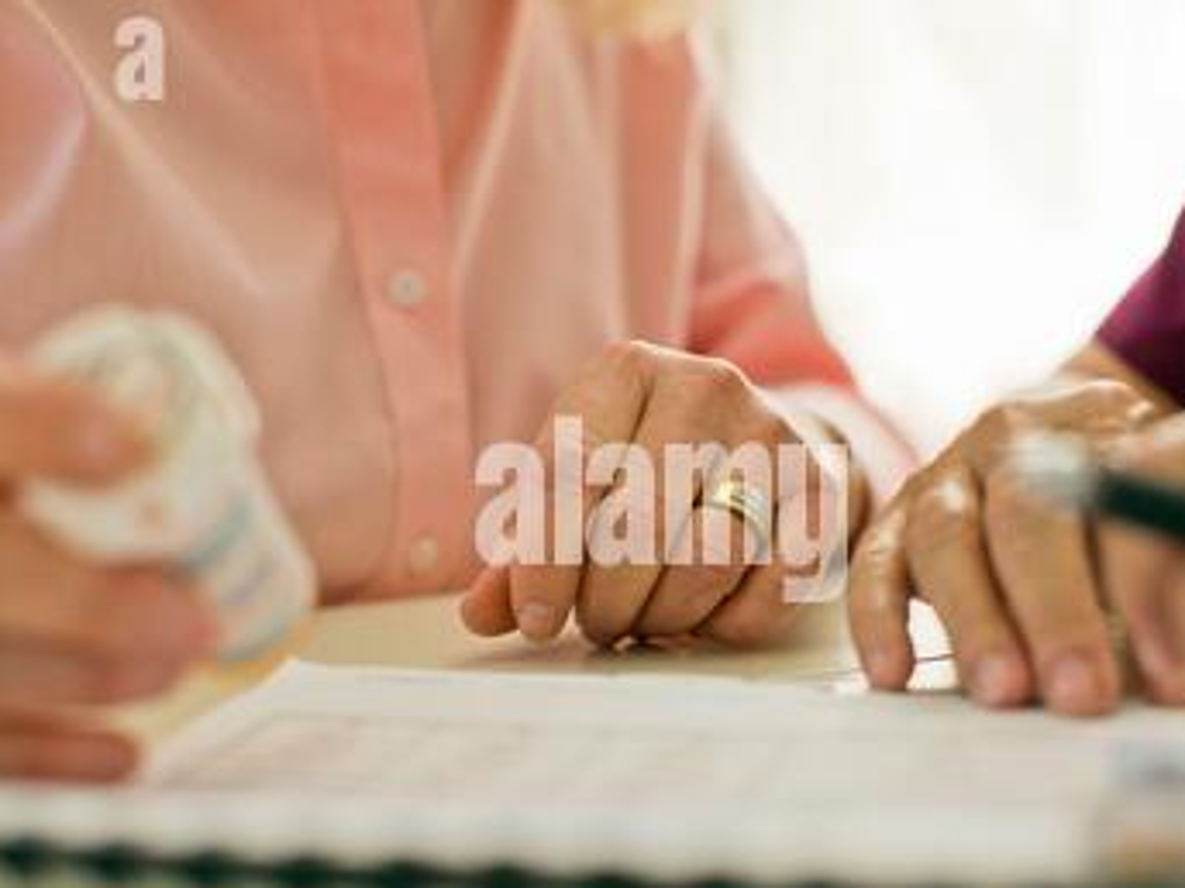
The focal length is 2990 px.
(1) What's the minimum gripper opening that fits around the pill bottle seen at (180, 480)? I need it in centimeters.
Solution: Just about 5 cm.
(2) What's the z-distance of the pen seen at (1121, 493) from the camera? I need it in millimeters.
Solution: The depth is 656 mm.
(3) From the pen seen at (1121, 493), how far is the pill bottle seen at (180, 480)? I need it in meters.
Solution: Straight line: 0.21 m.
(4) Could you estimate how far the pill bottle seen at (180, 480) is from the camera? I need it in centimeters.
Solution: Roughly 65 cm.
